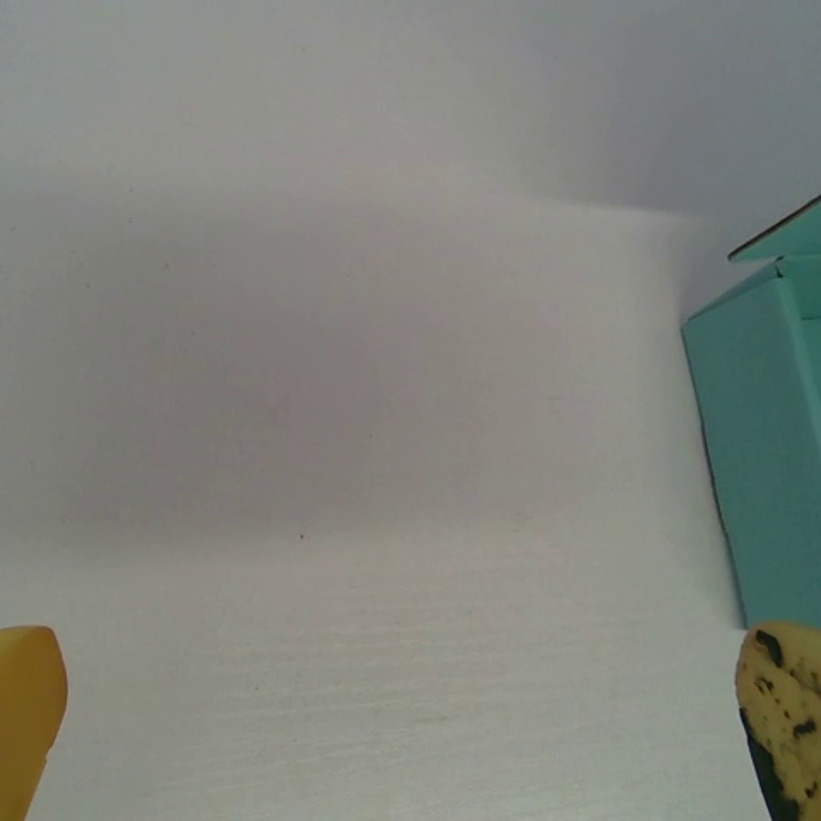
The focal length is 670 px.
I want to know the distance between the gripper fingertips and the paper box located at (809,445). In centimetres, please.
About 13.6 cm.
